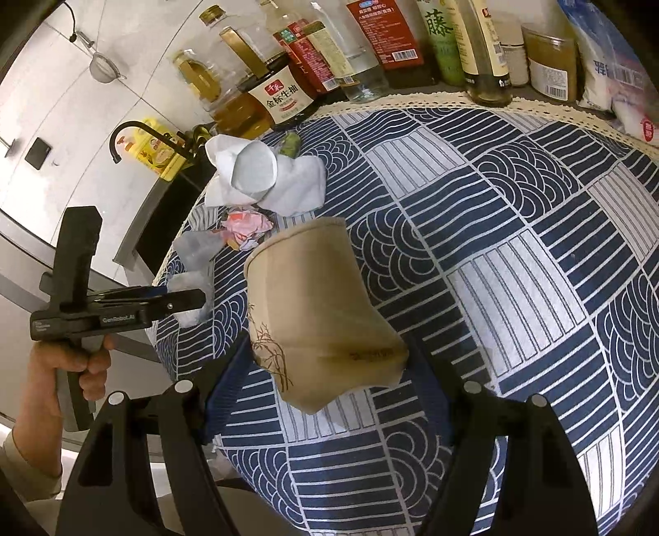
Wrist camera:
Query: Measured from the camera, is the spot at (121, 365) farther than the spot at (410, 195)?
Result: Yes
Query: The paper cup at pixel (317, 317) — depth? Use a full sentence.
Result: The paper cup at pixel (317, 317) lies at roughly 9.5 centimeters from the camera.
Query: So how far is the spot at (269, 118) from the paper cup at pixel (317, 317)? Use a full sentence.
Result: The distance of the spot at (269, 118) from the paper cup at pixel (317, 317) is about 37.9 centimeters.
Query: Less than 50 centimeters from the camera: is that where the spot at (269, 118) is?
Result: Yes
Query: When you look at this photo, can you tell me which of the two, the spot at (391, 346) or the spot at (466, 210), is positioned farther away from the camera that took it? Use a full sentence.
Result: From the camera's viewpoint, the farther of the spot at (391, 346) and the spot at (466, 210) is the spot at (466, 210).
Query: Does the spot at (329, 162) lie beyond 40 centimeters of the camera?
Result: No
